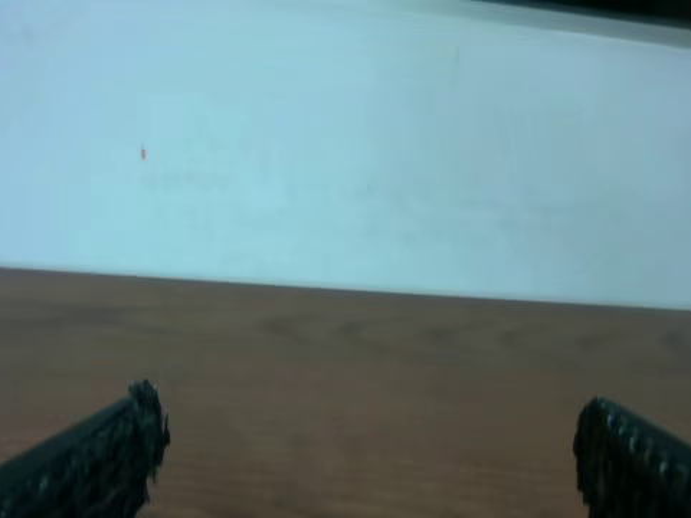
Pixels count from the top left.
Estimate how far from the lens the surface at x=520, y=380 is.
~49.9 centimetres
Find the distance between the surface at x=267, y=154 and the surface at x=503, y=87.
~29.3 centimetres
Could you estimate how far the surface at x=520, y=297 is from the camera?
~67.1 centimetres
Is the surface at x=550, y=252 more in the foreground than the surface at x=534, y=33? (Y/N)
N
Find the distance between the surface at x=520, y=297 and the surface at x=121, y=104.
~57.4 centimetres
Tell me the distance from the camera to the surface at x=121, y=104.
~54.0 centimetres
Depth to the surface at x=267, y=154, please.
~56.9 centimetres
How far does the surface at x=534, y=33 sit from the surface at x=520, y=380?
~39.1 centimetres
